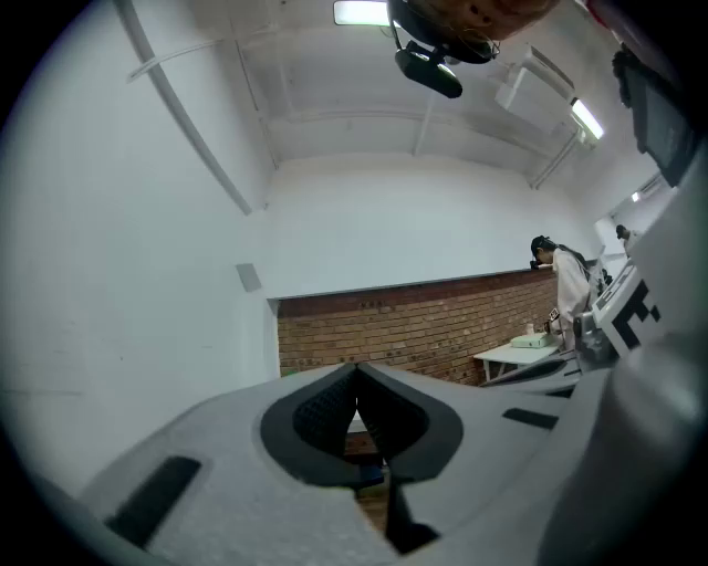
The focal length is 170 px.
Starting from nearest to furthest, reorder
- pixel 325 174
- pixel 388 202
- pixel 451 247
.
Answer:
pixel 451 247
pixel 388 202
pixel 325 174

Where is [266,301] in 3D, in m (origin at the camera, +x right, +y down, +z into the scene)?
(-0.681, 0.156, 1.201)

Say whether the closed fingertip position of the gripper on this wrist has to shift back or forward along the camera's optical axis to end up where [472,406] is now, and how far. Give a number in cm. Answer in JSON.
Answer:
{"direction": "back", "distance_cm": 6.0}

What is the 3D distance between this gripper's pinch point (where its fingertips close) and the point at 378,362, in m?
1.25

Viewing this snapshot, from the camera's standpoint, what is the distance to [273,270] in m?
1.28

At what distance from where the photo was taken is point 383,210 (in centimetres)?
146.3

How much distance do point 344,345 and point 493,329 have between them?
1.38 metres

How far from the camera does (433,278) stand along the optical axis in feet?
4.14

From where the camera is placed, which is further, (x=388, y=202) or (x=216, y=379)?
(x=388, y=202)

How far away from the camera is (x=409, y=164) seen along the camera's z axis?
5.634 ft

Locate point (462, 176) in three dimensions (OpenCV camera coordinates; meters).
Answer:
(1.378, -1.331, 1.682)

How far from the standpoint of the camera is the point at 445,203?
4.940 feet

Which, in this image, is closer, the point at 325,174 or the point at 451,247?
the point at 451,247

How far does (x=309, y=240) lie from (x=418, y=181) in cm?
134.7

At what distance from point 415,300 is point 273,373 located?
1.27m

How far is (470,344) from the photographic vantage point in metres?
1.23

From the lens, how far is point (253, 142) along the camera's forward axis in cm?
117.9

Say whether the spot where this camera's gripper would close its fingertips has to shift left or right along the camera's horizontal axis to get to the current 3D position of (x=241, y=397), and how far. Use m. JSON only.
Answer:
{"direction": "left", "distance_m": 0.060}

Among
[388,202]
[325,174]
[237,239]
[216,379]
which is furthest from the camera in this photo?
[325,174]

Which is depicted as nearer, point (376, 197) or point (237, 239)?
point (237, 239)

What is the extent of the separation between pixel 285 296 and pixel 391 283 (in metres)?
0.81

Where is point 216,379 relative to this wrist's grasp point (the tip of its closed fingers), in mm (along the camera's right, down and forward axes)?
(-784, 504, 589)

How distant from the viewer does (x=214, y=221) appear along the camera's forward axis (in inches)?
33.77

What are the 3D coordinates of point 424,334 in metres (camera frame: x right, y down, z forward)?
(0.575, 0.436, 1.270)

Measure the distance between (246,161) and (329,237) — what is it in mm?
1002

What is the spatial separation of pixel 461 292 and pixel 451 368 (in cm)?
68.0

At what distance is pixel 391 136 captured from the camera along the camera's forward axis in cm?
160.8
